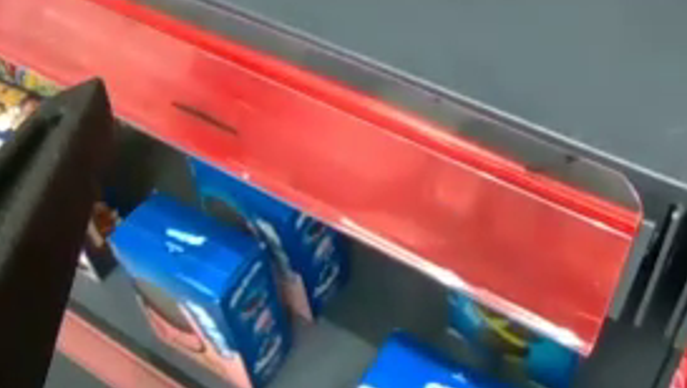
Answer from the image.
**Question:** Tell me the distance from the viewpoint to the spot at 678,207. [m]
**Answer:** I'd say 0.186 meters.

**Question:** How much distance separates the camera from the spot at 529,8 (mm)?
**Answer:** Approximately 229 millimeters.

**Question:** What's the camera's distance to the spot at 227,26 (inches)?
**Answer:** Estimated at 9.6 inches.

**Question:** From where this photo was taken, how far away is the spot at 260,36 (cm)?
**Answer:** It's 23.8 centimeters away.

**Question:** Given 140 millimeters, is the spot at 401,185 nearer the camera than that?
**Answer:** No

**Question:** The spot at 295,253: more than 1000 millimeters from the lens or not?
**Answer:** No

